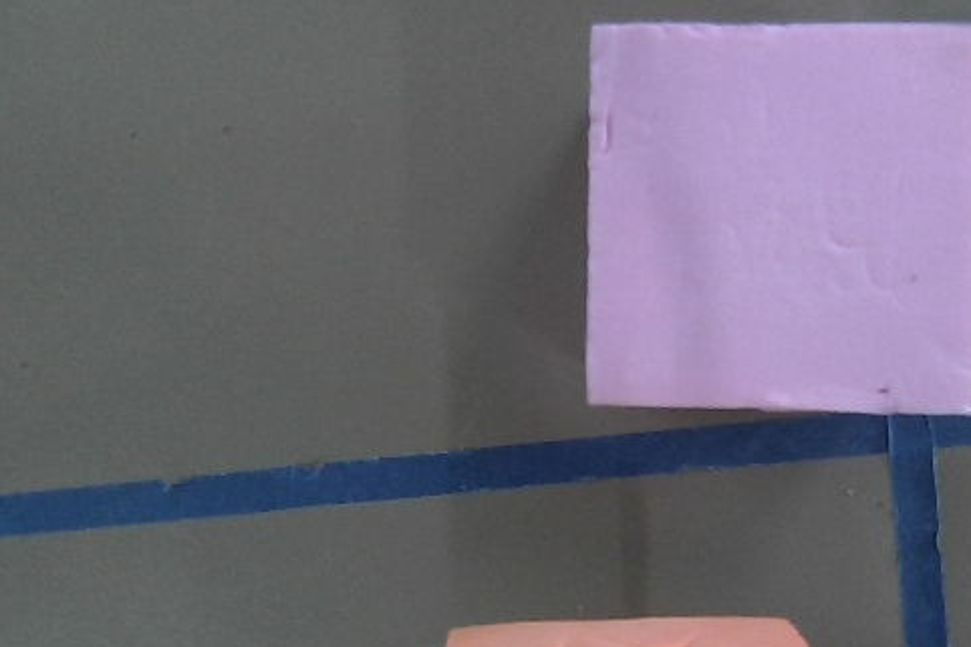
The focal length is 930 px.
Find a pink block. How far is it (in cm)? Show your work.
Location: (792, 174)
Endpoints: (784, 410), (793, 25)
Size in the image = √((793 − 784)² + (410 − 25)²) = 385 px
True size ≈ 5.9 cm
Depth = focal length × true size ÷ size in the image = 930 × 5.9 ÷ 385 = 14.3 cm
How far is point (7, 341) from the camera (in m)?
0.210
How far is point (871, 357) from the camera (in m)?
0.146
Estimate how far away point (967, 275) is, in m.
0.144
